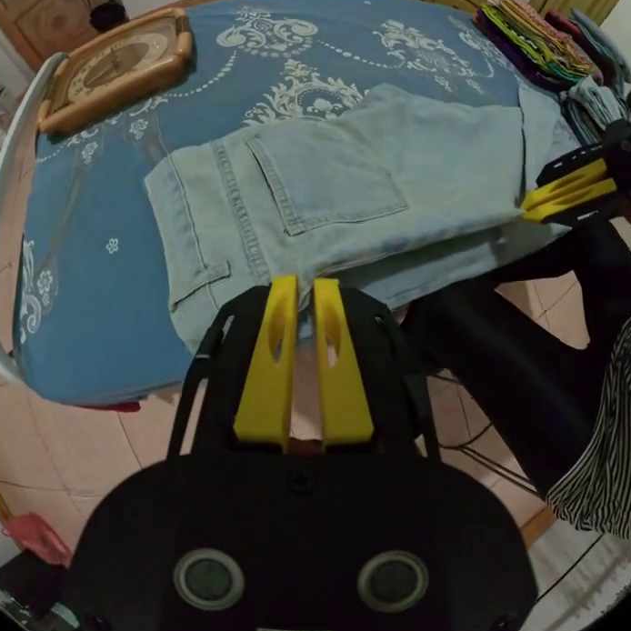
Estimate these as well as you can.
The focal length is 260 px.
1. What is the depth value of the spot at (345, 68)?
Approx. 40.3 cm.
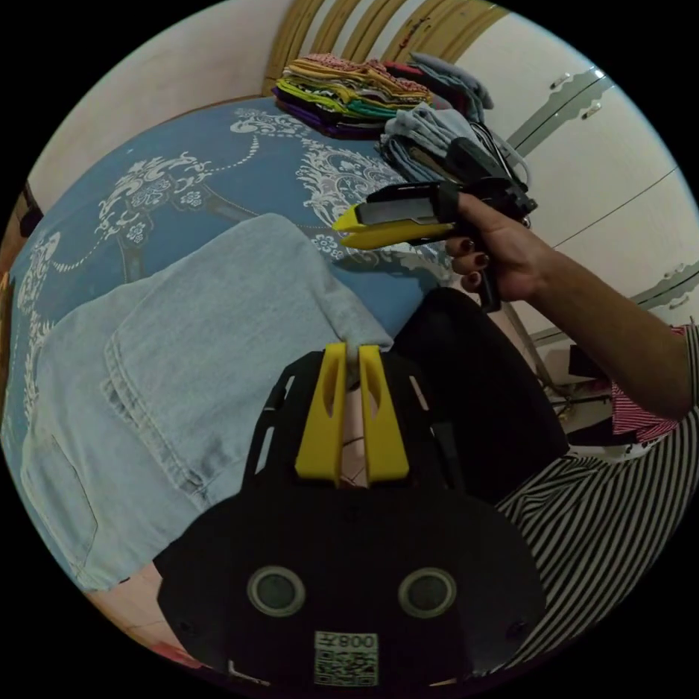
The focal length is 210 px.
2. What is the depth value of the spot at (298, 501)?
Approx. 4.9 cm.
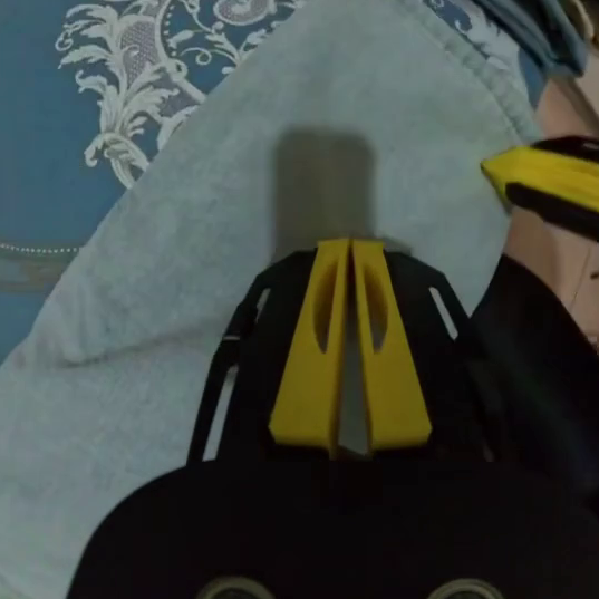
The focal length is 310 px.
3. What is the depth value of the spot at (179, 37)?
Approx. 19.9 cm.
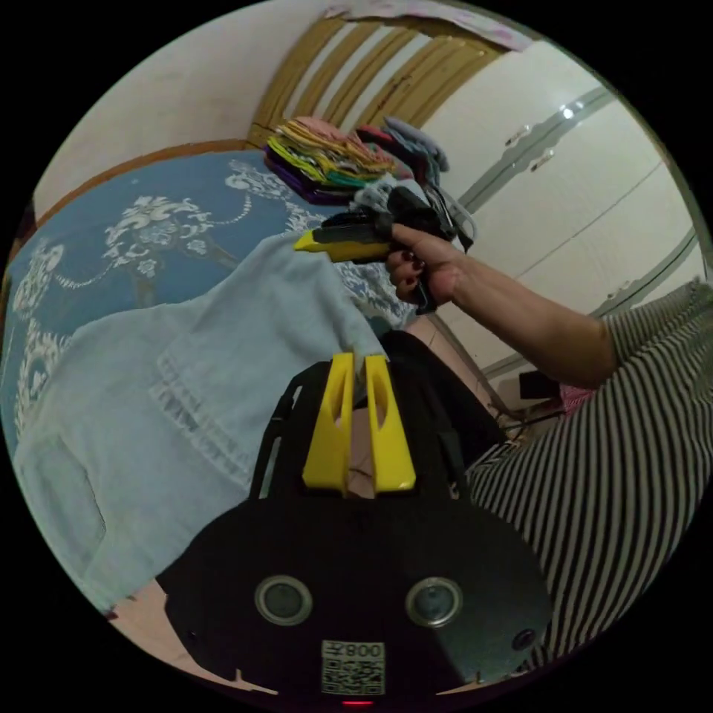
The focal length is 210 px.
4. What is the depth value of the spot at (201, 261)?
Approx. 41.9 cm.
